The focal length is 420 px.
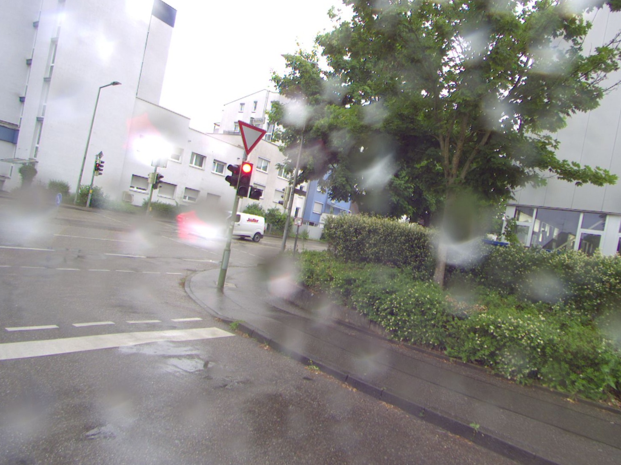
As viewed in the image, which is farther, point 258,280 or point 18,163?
point 18,163

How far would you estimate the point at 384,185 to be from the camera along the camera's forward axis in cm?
1553

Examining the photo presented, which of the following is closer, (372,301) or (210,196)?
(372,301)

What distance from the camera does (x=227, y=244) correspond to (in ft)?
86.9

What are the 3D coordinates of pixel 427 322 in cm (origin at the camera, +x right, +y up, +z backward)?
(187, -139, -658)

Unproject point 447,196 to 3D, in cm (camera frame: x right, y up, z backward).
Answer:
(321, 82, -966)

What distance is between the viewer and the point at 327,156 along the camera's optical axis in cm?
1631

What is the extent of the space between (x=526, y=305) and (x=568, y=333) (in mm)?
892

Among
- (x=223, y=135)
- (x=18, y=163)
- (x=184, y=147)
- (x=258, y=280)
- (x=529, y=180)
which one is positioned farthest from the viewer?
(x=223, y=135)

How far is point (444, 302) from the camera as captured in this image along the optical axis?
265 inches

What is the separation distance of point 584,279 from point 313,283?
5.08m

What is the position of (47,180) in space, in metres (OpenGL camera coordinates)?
(-18.50, 3.50, -31.09)

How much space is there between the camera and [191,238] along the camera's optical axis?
25482mm

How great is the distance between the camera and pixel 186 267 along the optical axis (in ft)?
48.7

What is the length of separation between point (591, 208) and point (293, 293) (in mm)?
11807

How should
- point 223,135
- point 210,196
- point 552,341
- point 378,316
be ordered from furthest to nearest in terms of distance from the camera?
point 223,135, point 210,196, point 378,316, point 552,341

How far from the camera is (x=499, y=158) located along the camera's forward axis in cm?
747

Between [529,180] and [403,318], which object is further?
[529,180]

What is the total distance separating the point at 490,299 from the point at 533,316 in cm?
102

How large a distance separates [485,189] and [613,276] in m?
2.81

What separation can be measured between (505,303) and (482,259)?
1.31 metres

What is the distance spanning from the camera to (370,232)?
10303 millimetres

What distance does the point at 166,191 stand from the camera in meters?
39.2
